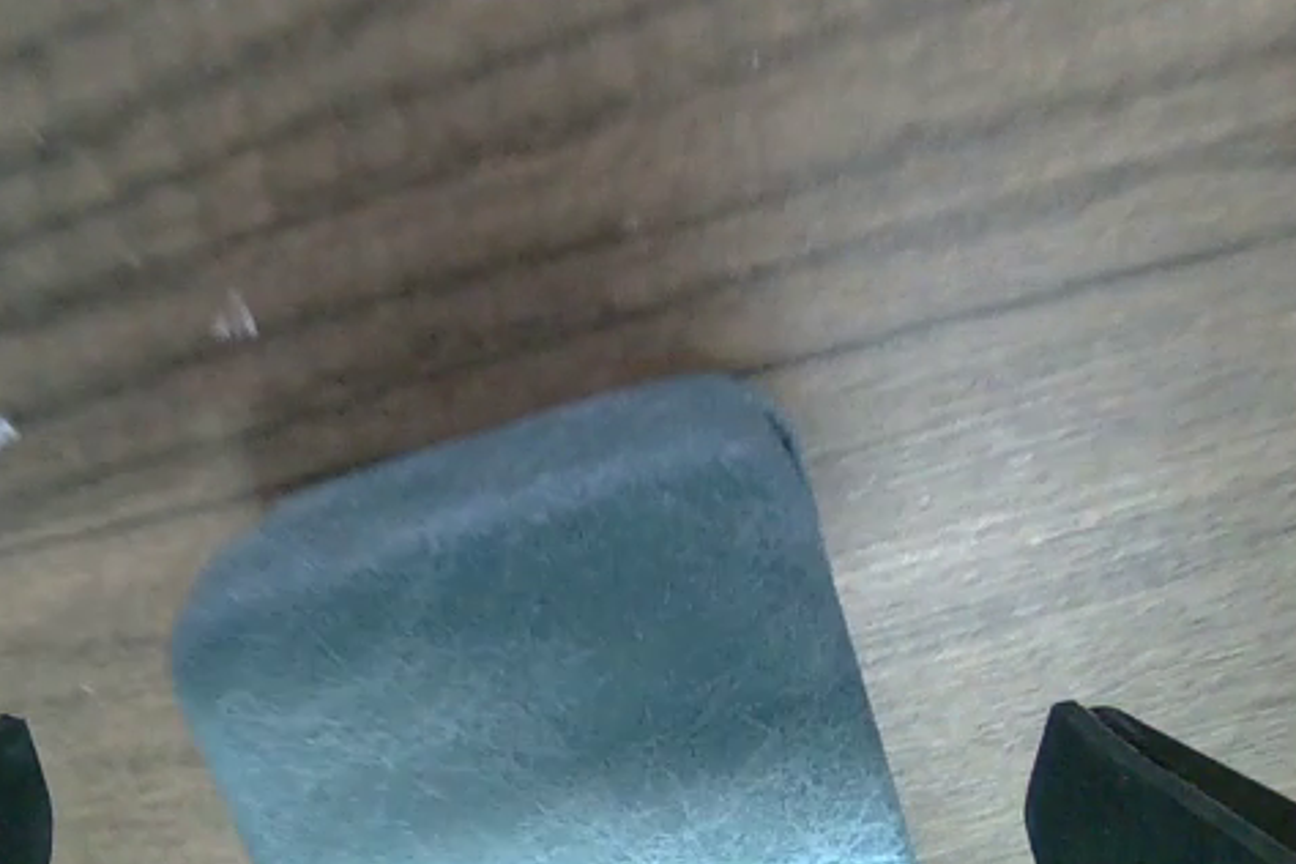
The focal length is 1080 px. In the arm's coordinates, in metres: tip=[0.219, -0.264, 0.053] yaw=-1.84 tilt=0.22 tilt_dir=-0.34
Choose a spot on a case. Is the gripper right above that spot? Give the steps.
Case: pixel (553, 731)
Going straight down, the gripper lands at: (539, 739)
Offset right in the picture ~ 0.002 m
Offset up in the picture ~ 0.001 m
Picture right, in the arm's axes = (cos(yaw), sin(yaw)) = (cos(-1.84), sin(-1.84)) = (-0.266, -0.964)
Picture up, in the arm's axes = (-sin(yaw), cos(yaw)) = (0.964, -0.266)
Move = offset right * picture right + offset up * picture up = 0.002 * (-0.266, -0.964) + 0.001 * (0.964, -0.266) = (0.000, -0.002) m
New position = tip + move = (0.219, -0.264) + (0.000, -0.002) = (0.219, -0.266) m
Length of the move = sqrt(0.000**2 + (-0.002)**2) = 0.002 m
Lined up (within 0.02 m)? 0.002 < 0.02, so yes
